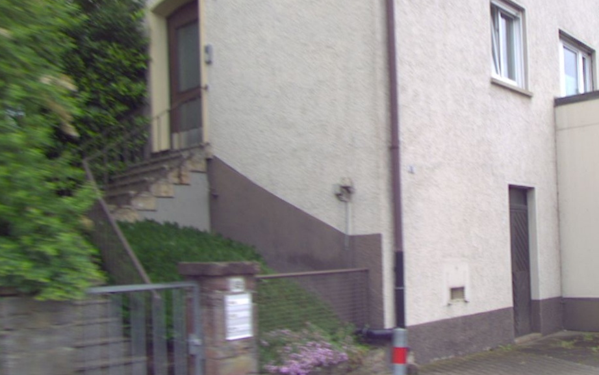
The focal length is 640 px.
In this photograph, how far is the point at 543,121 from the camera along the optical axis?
34.2 feet

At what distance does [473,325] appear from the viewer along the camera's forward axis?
8.35m

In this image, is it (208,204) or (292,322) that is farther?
(208,204)

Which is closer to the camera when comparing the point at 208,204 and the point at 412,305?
the point at 412,305

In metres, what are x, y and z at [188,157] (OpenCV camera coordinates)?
(-1.53, -0.39, 9.45)

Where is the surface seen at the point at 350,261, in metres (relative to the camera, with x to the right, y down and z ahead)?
(0.61, 0.84, 7.55)

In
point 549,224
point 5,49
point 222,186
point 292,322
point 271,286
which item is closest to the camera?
point 5,49

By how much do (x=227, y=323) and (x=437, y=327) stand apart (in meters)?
3.21

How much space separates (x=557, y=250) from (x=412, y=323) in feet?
13.9

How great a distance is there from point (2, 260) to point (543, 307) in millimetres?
8096

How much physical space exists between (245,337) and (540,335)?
18.8 ft

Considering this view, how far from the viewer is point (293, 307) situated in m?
7.18

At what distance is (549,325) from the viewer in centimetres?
994

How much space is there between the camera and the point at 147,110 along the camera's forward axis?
11.0m

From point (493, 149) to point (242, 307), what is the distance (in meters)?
4.98

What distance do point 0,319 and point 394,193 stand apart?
430cm

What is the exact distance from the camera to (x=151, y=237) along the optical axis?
783cm

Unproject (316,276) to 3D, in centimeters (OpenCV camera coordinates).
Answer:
(22, 105, 792)

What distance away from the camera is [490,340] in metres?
8.64

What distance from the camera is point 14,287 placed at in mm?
4533

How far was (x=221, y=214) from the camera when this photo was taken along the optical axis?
942 cm

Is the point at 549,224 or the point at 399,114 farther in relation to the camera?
the point at 549,224

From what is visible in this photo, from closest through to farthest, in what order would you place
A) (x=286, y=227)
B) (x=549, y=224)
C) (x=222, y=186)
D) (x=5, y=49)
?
(x=5, y=49) < (x=286, y=227) < (x=222, y=186) < (x=549, y=224)
